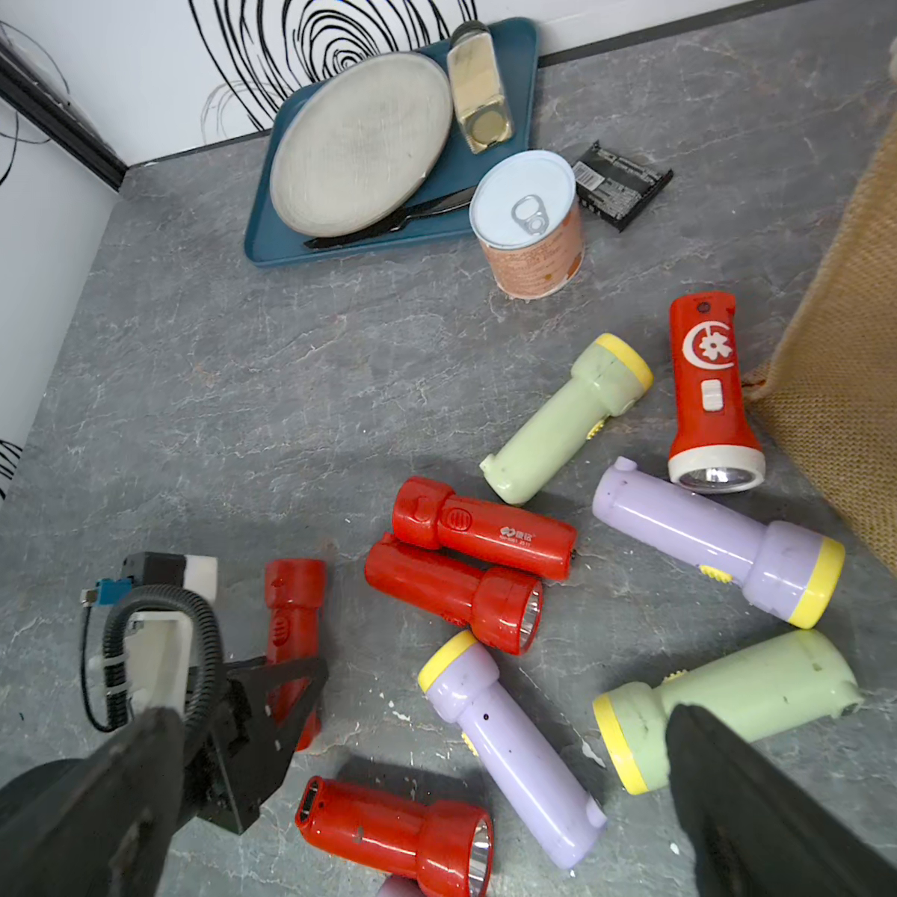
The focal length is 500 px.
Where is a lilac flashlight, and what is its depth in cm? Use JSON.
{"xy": [510, 752], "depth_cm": 28.2}
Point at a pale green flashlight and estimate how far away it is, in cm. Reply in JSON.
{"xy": [750, 691], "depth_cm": 24.8}
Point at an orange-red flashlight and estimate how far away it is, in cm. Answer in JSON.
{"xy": [711, 396], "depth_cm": 29.0}
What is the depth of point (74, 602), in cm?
51.0
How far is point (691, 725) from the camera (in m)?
0.089
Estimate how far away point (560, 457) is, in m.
0.326
